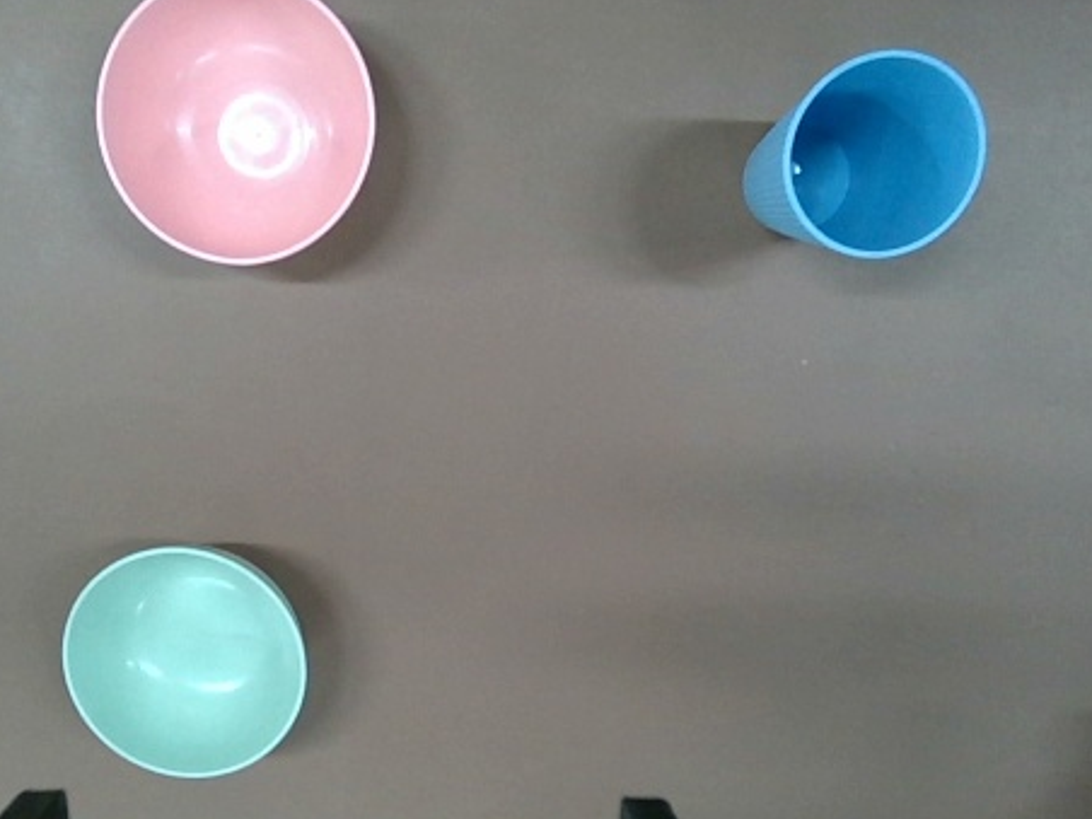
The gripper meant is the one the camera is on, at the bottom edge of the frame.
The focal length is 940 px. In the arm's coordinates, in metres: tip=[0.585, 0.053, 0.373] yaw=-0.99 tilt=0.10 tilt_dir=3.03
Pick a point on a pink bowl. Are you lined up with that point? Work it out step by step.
Pink bowl: pixel (233, 88)
Going straight down, the gripper lands at: (428, 458)
Error right in the image ≈ -0.099 m
Error up in the image ≈ 0.198 m
Image right, in the arm's axes = (cos(yaw), sin(yaw)) = (cos(-0.99), sin(-0.99)) = (0.549, -0.836)
Image up, in the arm's axes = (-sin(yaw), cos(yaw)) = (0.836, 0.549)
Move = error right · image right + error up · image up = -0.099 · (0.549, -0.836) + 0.198 · (0.836, 0.549) = (0.111, 0.191) m
Target = tip + move = (0.585, 0.053) + (0.111, 0.191) = (0.696, 0.244) m
Length of the move = √(0.111² + 0.191²) = 0.221 m
Lined up (within 0.02 m)? 0.221 ≥ 0.02, so no
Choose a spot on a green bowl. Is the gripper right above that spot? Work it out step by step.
Green bowl: pixel (184, 653)
Going straight down, the gripper lands at: (428, 458)
Error right in the image ≈ -0.146 m
Error up in the image ≈ -0.118 m
Image right, in the arm's axes = (cos(yaw), sin(yaw)) = (cos(-0.99), sin(-0.99)) = (0.549, -0.836)
Image up, in the arm's axes = (-sin(yaw), cos(yaw)) = (0.836, 0.549)
Move = error right · image right + error up · image up = -0.146 · (0.549, -0.836) + (-0.118) · (0.836, 0.549) = (-0.179, 0.057) m
Target = tip + move = (0.585, 0.053) + (-0.179, 0.057) = (0.406, 0.110) m
Length of the move = √((-0.179)² + 0.057²) = 0.188 m
Lined up (within 0.02 m)? 0.188 ≥ 0.02, so no
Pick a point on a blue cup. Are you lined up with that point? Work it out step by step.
Blue cup: pixel (868, 170)
Going straight down, the gripper lands at: (428, 458)
Error right in the image ≈ 0.221 m
Error up in the image ≈ 0.151 m
Image right, in the arm's axes = (cos(yaw), sin(yaw)) = (cos(-0.99), sin(-0.99)) = (0.549, -0.836)
Image up, in the arm's axes = (-sin(yaw), cos(yaw)) = (0.836, 0.549)
Move = error right · image right + error up · image up = 0.221 · (0.549, -0.836) + 0.151 · (0.836, 0.549) = (0.248, -0.102) m
Target = tip + move = (0.585, 0.053) + (0.248, -0.102) = (0.833, -0.049) m
Length of the move = √(0.248² + (-0.102)²) = 0.268 m
Lined up (within 0.02 m)? 0.268 ≥ 0.02, so no
